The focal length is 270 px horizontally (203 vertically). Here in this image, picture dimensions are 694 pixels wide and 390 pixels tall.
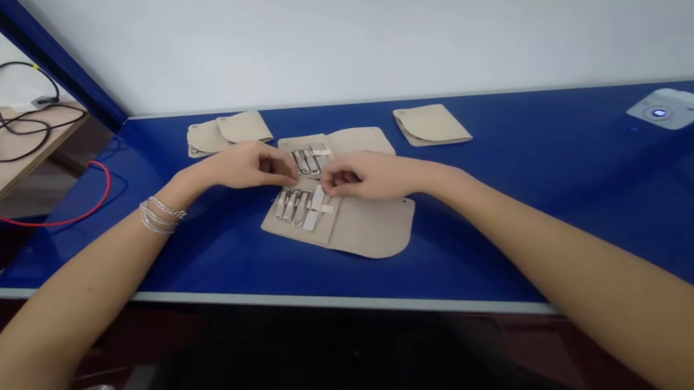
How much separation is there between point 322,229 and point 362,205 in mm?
60

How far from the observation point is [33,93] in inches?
13.96

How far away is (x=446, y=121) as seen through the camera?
0.424 m

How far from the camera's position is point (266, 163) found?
1.177ft

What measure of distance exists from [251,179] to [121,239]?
149 mm

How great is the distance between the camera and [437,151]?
1.353 ft

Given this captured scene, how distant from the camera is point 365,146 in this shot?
15.80 inches

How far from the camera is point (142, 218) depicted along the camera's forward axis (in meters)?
0.246

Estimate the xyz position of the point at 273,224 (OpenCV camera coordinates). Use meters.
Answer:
(-0.085, 0.046, 0.319)

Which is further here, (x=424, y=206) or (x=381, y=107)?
(x=381, y=107)

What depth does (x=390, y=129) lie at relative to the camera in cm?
42.4

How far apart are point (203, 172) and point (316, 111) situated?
26.0cm

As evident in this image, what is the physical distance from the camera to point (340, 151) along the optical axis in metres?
0.388

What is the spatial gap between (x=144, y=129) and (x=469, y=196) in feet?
2.054

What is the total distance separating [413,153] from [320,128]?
143 mm

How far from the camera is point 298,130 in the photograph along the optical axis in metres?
0.413

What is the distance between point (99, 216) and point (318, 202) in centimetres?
31.8

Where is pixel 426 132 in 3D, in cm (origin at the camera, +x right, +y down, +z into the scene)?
(11.0, -12.0, 41.3)

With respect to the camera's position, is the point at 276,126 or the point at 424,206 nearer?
the point at 424,206

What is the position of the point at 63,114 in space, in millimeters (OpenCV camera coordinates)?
(-516, -188, 374)
